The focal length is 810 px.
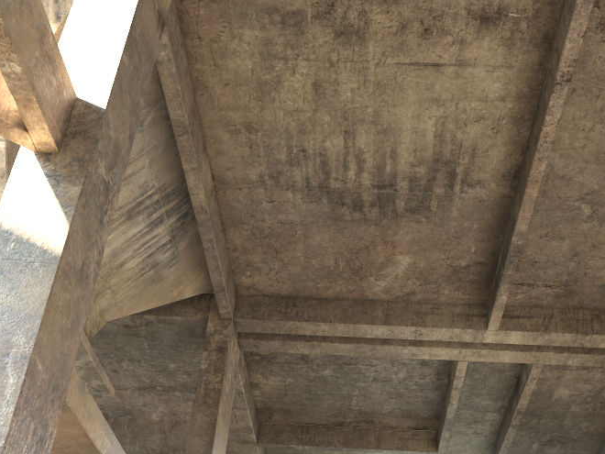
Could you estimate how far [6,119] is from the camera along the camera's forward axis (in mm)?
6622

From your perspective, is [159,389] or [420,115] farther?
[159,389]

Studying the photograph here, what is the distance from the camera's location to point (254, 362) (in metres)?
16.7

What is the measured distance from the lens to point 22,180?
262 inches

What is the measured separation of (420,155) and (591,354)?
18.4 ft

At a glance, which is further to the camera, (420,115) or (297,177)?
(297,177)

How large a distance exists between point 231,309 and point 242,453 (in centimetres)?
630

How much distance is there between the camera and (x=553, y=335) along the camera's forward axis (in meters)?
13.9

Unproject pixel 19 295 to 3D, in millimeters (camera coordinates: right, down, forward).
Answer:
(-2037, 504, 5924)

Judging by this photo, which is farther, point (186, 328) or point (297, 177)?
point (186, 328)

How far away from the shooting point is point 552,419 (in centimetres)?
1760

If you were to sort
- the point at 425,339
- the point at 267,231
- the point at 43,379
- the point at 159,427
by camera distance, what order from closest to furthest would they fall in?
1. the point at 43,379
2. the point at 267,231
3. the point at 425,339
4. the point at 159,427

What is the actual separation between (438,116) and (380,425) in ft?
31.7

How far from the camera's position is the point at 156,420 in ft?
58.8

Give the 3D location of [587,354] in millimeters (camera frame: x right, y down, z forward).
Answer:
(5214, 2310, 14338)

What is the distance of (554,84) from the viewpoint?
32.0ft

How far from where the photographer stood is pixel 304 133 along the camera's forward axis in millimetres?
11507

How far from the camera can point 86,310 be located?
21.8 feet

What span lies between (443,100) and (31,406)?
7.05 metres

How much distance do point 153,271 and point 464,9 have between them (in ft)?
20.8

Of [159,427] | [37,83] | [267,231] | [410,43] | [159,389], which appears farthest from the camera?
[159,427]

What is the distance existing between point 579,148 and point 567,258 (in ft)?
8.26

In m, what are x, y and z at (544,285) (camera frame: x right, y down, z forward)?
(4.18, 1.00, 13.73)
